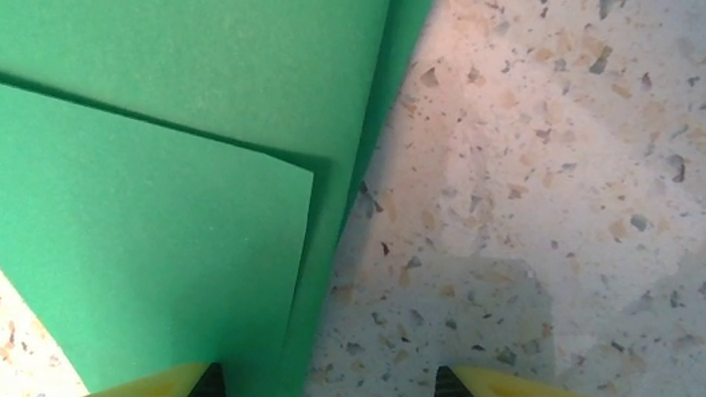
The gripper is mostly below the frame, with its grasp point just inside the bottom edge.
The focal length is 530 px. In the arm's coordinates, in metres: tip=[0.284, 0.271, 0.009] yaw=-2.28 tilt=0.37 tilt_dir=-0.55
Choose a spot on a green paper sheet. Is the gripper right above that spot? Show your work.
Green paper sheet: at (226, 6)
Spot straight below the gripper: (329, 385)
Error right in the image ≈ -0.015 m
Error up in the image ≈ 0.065 m
Image right, in the arm's axes = (cos(yaw), sin(yaw)) = (cos(-2.28), sin(-2.28)) = (-0.651, -0.759)
Image up, in the arm's axes = (-sin(yaw), cos(yaw)) = (0.759, -0.651)
Move = error right × image right + error up × image up = -0.015 × (-0.651, -0.759) + 0.065 × (0.759, -0.651) = (0.059, -0.031) m
Goal = tip + move = (0.284, 0.271) + (0.059, -0.031) = (0.343, 0.240) m
Length of the move = √(0.059² + (-0.031)²) = 0.067 m
Lined up (within 0.02 m)? 0.067 ≥ 0.02, so no
